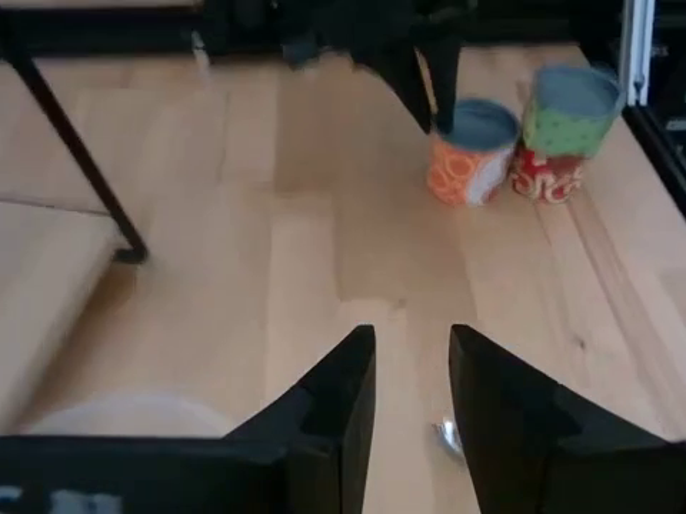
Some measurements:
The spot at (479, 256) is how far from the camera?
33.6 centimeters.
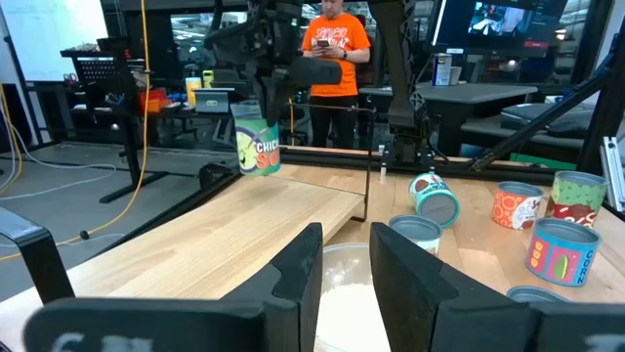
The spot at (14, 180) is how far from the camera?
304.2 centimeters.
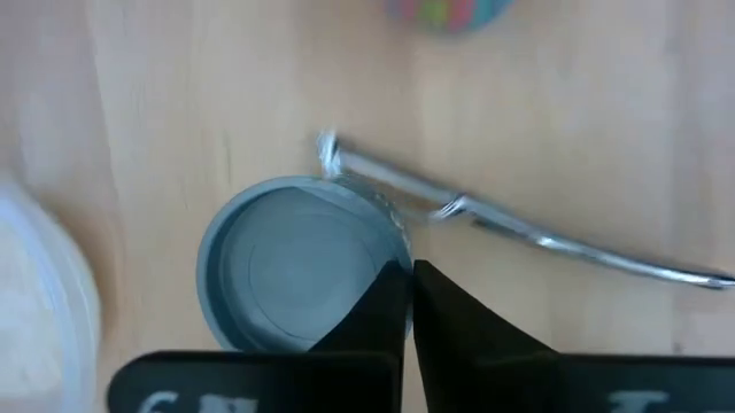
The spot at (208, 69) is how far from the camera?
16.0 centimeters.
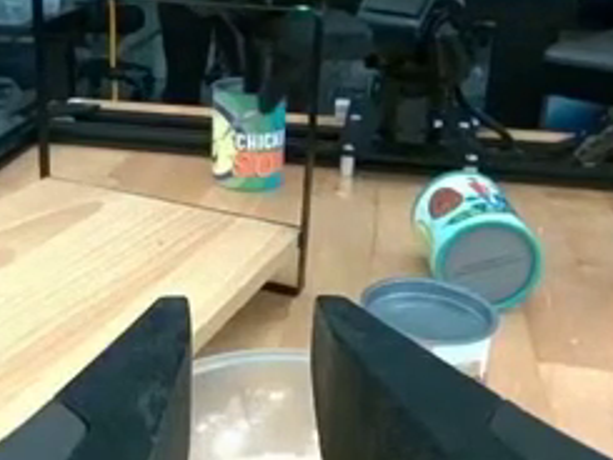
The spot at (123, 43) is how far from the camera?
334.4 centimeters.
